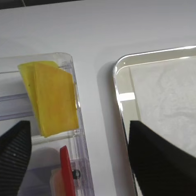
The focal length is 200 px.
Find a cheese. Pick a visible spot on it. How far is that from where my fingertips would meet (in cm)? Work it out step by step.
Where the fingertips would meet: at (81, 134), depth: about 12.1 cm
Cheese: at (55, 100), depth: about 24.2 cm
Forward = object depth - fingertip depth = 24.2 - 12.1 = 12.1 cm
Right of the fingertips: about -3.1 cm
Down from the fingertips: about -1.3 cm
Total distance = sqrt(forward^2 + right^2 + down^2) = sqrt(12.1^2 + (-3.1)^2 + (-1.3)^2) = 12.6 cm
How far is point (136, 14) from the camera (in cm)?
33.2
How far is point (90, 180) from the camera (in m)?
0.285
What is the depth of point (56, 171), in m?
0.237
